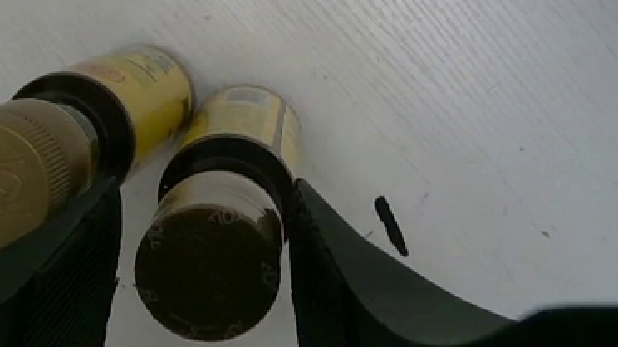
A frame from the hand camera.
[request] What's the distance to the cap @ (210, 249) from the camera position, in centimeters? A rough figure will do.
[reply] 12 cm
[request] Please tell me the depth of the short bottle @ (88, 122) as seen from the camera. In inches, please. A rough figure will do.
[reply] 6 in
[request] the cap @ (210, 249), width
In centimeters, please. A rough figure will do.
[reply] 3 cm
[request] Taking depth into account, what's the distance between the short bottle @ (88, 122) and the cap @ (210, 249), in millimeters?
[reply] 53 mm
